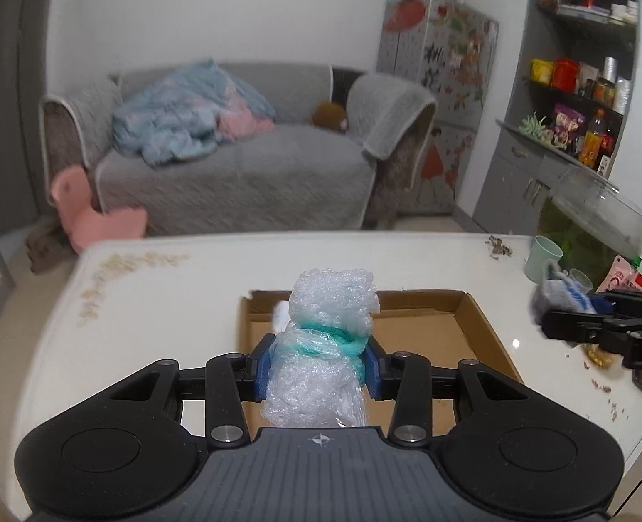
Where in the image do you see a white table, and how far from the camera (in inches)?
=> [156, 300], 15 inches
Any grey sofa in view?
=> yes
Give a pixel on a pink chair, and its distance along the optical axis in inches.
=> [96, 216], 36 inches
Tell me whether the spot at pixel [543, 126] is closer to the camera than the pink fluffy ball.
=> I can't answer that: there isn't a pink fluffy ball in the photo.
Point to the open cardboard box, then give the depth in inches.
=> [483, 321], 15 inches
